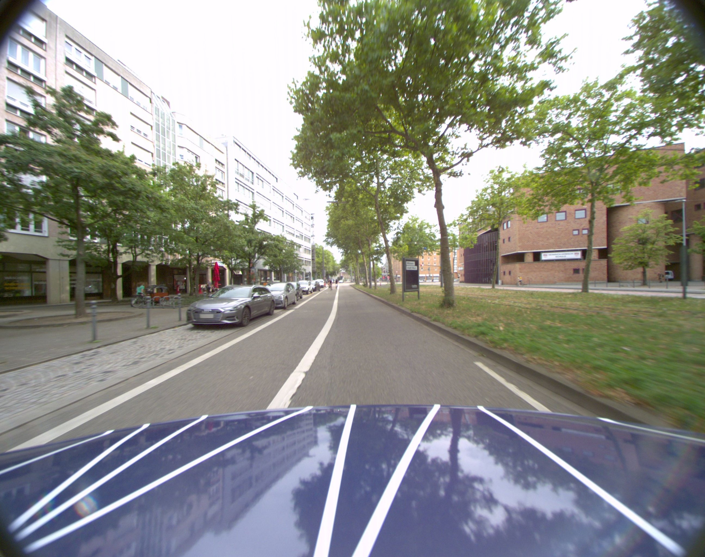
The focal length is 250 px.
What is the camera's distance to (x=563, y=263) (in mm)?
42624

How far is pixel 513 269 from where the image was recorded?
155ft

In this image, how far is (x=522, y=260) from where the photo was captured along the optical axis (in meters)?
50.5

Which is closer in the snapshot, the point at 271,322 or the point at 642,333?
the point at 642,333

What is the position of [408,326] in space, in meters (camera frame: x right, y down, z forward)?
(1.85, 1.52, 8.39)

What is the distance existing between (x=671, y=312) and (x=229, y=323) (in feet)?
53.9

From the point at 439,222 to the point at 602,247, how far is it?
159ft

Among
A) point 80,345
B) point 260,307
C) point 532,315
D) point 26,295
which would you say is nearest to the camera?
point 80,345

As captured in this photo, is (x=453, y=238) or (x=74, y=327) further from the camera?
(x=453, y=238)

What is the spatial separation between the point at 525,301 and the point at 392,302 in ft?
26.0

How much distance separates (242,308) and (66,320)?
28.4 feet

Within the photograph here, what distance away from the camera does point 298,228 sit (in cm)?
6199

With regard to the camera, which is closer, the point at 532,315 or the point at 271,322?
the point at 532,315

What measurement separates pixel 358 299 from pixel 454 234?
2377 cm

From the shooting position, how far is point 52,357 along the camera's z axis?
220 inches

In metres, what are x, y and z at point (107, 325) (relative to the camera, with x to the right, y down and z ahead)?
(-9.42, 1.70, 9.45)

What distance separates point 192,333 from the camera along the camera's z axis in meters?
8.34

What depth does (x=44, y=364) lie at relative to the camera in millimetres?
5084

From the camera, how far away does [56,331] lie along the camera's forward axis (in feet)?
28.0

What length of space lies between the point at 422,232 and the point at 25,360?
5018 centimetres

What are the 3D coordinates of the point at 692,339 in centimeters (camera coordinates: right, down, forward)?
(741, 126, 543)

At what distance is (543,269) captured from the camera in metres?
43.8

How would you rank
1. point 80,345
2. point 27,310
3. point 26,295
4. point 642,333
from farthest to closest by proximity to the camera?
point 26,295
point 27,310
point 80,345
point 642,333
